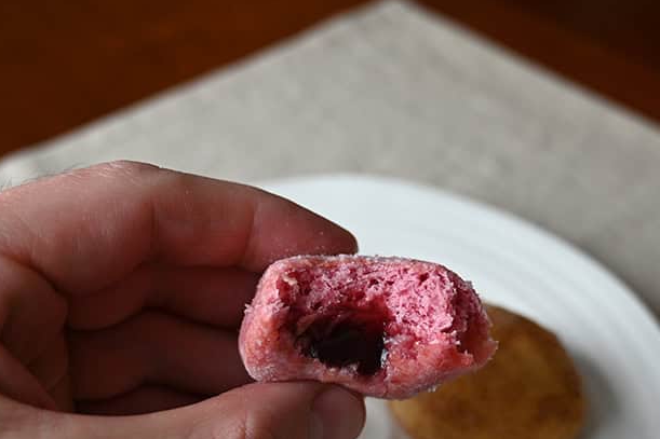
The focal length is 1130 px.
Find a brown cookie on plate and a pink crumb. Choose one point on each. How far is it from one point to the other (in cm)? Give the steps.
Brown cookie on plate: pixel (500, 406), depth ≈ 29.7 cm
Pink crumb: pixel (364, 325), depth ≈ 24.9 cm
Offset across the image ≈ 4.2 cm
Depth offset = 29.7 − 24.9 = 4.8 cm
Total distance = √(offset across the image² + depth offset²) = √(4.2² + 4.8²) = 6.4 cm
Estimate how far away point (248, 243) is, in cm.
27.7
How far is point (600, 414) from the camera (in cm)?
30.6
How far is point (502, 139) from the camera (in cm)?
40.8
